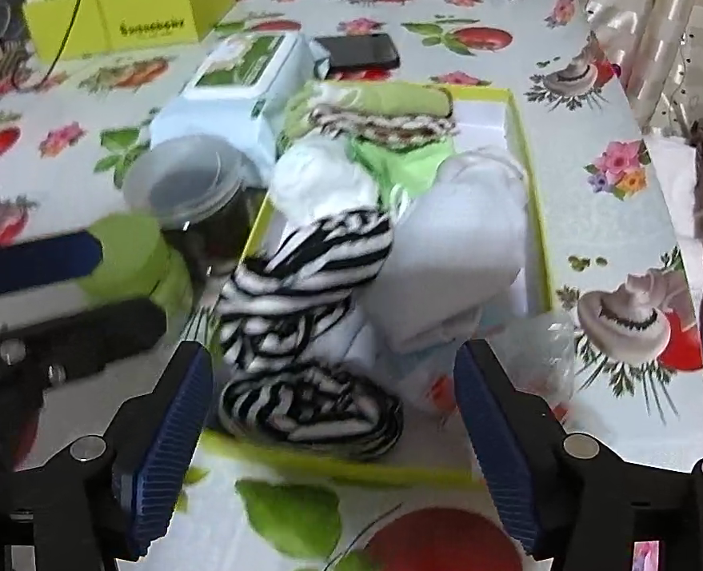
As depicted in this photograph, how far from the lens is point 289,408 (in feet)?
0.655

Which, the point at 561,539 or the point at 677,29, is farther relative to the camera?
the point at 677,29

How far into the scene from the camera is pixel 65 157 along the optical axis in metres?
0.383

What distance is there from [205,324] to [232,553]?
126 mm

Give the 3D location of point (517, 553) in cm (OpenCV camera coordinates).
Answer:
(7.0, 11.6, 17.9)

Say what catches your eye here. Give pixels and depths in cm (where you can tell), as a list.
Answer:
- lidded jar (192, 191): 25.1 cm
- yellow-green tray (533, 191)

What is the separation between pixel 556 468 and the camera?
0.077m

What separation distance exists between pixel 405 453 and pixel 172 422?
0.127m

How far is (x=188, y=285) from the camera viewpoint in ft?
0.851

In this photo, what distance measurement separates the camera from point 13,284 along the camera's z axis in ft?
0.484

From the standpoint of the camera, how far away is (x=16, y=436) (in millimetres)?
90

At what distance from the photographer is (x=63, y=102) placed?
456 millimetres

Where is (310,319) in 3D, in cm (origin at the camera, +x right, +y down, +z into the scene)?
(-1.7, 1.5, 21.2)

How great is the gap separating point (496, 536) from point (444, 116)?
26.4cm

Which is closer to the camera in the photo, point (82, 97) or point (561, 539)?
point (561, 539)

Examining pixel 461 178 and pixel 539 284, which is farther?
pixel 539 284

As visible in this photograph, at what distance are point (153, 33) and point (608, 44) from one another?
611 mm

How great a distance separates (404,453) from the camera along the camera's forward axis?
0.643 feet
